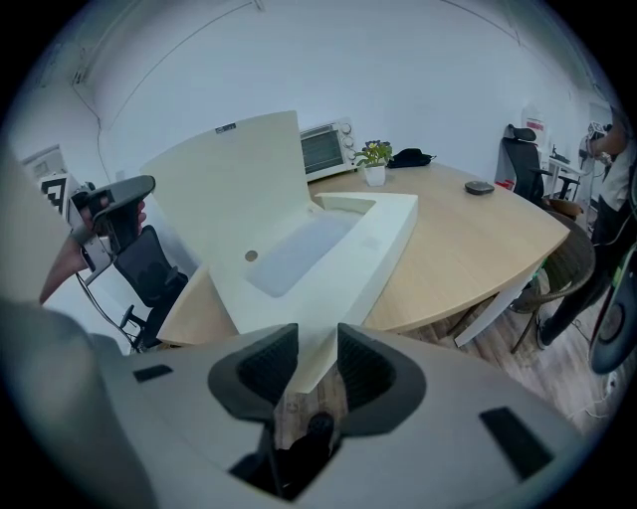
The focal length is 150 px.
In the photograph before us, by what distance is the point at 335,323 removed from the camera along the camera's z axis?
0.381 feet

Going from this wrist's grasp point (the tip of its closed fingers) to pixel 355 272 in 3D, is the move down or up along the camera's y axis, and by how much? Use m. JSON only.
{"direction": "up", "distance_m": 0.032}

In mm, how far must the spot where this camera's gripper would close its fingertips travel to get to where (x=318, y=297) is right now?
29

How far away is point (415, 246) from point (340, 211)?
199mm

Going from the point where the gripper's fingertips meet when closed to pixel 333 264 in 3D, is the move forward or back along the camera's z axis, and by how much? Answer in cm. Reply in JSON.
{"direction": "forward", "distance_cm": 5.1}

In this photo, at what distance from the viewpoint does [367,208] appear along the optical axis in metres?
0.28

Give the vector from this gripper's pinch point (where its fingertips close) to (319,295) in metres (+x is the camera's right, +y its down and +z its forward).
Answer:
(0.008, -0.013, 0.027)

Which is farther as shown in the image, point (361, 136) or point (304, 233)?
point (361, 136)

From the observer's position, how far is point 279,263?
285 mm

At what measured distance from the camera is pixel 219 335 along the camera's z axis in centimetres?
19.5

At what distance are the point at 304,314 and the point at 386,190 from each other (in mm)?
446

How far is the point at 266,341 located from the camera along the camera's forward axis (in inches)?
3.13

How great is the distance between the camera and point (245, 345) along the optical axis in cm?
7.3

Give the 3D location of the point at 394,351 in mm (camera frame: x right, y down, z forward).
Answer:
(38, 50, 63)

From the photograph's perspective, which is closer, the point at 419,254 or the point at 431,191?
the point at 419,254

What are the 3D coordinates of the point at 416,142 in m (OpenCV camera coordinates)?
(0.691, -0.772, 0.806)

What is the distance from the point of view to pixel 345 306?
0.393ft

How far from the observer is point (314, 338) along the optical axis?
10.9 cm

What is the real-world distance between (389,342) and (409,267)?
149mm

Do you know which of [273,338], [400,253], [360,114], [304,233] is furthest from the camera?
[360,114]

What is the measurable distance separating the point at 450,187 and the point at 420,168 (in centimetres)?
26.8

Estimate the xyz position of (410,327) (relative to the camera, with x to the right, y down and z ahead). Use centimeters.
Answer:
(10.2, 8.4, 14.1)

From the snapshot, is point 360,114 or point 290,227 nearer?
point 290,227

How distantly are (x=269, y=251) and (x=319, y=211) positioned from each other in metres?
0.18

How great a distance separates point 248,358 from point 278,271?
0.694 feet

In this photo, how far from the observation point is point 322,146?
0.63 metres

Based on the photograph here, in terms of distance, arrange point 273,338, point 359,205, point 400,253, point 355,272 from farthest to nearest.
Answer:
point 359,205, point 400,253, point 355,272, point 273,338
